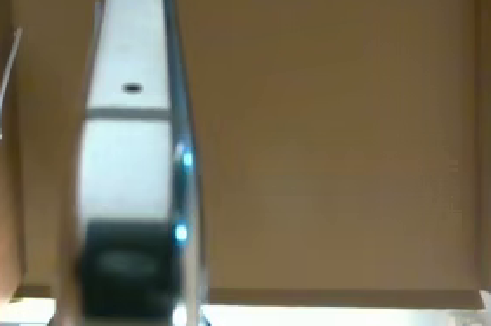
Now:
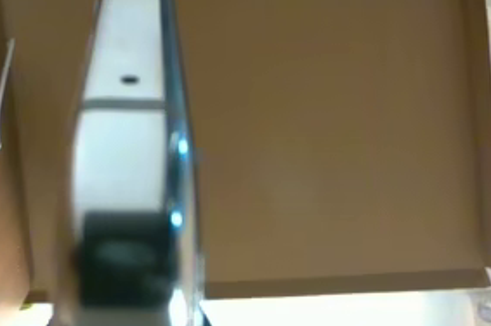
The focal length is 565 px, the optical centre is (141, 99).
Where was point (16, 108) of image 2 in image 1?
[18, 98]
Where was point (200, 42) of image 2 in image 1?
[209, 45]
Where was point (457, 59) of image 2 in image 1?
[465, 79]
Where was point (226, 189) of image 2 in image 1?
[225, 195]
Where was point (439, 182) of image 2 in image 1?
[439, 201]
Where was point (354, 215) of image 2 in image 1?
[352, 229]
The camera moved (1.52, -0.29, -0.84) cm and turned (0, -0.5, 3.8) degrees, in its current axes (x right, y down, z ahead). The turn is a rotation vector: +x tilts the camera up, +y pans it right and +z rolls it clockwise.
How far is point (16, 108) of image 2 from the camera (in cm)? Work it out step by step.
Same point in image 1: (18, 98)
Lens distortion: small
With the camera's turn undone = (18, 98) rotated by (0, 0.5, -3.8) degrees = (23, 106)
Disparity in x = 23 - 16 = 7 px, too small to triangulate
Depth by eye ≈ 97.0 cm
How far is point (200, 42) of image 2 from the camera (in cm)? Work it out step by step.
Same point in image 1: (209, 45)
Lens distortion: small
With the camera's turn undone = (209, 45) rotated by (0, 0.5, -3.8) degrees = (210, 40)
Disparity in x = 210 - 200 = 10 px
Pixels from centre = 210 - 141 = 69 px
Depth = (focal length × move right - pixels from centre × move ahead) / disparity = (565 × 1.52 - 69 × (-0.84)) / 10 = (858.8 - (-57.96)) / 10 = 916.76 / 10 = 91.7 cm
